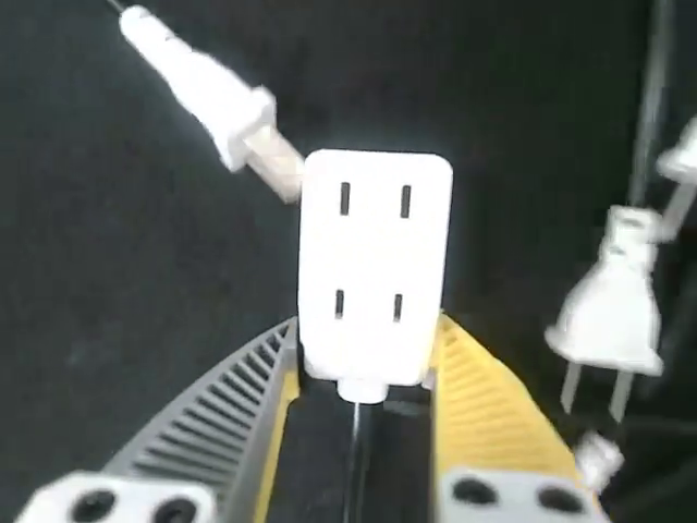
The distance from the camera to the point at [338, 500] is 140mm.
The point at [98, 20] lies at roughly 106mm from the camera.
A straight line from the point at [516, 329] to the point at [98, 20] would be 118mm long.
distance from the point at [318, 323] to the point at [338, 500] is roughly 62mm
